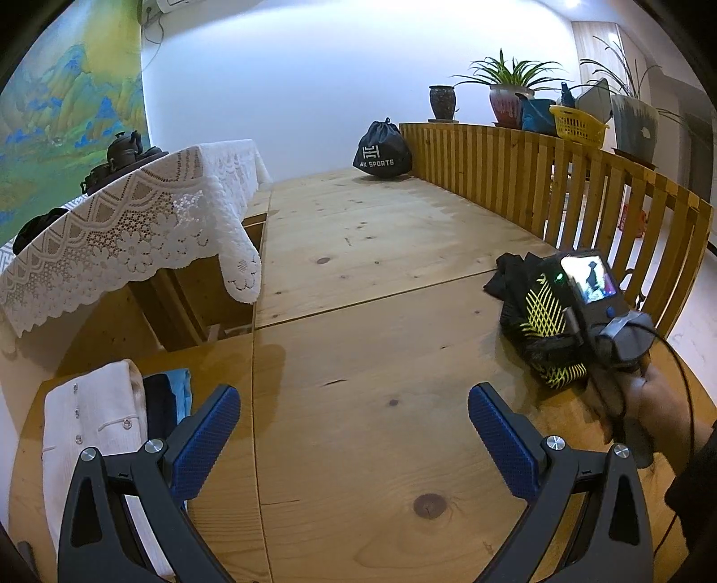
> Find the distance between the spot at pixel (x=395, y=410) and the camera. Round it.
11 in
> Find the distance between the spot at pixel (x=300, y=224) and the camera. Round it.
32 in
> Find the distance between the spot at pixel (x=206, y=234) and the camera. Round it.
12 in
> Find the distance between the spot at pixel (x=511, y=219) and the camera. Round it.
27 in
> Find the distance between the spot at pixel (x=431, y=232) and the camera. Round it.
26 in
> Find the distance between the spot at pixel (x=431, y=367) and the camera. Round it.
13 in
